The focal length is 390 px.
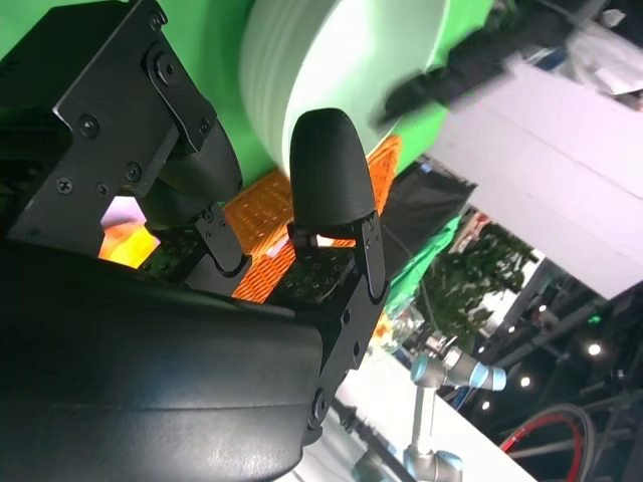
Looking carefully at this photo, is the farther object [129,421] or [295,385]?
[295,385]

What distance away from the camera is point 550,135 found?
2152 millimetres

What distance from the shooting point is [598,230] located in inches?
88.09

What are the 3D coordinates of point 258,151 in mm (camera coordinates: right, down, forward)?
(-72, -94, 412)

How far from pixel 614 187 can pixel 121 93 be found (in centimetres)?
255.7

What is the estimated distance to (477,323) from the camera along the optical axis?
3.961 m

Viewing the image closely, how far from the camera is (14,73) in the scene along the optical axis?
2.44 inches

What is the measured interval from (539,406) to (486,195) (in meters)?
3.397

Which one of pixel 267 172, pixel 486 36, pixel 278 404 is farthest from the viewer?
pixel 267 172

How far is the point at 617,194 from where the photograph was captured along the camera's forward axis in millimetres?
2070

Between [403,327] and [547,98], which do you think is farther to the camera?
[547,98]

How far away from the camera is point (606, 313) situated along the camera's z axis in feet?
14.251

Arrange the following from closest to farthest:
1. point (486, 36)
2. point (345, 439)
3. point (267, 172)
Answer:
point (486, 36) → point (267, 172) → point (345, 439)

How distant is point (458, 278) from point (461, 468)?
8.370 feet

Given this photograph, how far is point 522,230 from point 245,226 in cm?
257.5

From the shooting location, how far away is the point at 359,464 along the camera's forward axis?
5.042ft

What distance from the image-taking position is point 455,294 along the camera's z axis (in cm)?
402.7

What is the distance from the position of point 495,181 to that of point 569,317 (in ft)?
9.736

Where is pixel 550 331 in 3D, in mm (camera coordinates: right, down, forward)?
(2676, 1104, 4639)

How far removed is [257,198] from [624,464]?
13.993 ft

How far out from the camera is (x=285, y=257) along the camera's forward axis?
0.546 metres

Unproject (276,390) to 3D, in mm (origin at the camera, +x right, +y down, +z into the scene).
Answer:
(-9, 26, 66)

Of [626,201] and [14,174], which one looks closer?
[14,174]
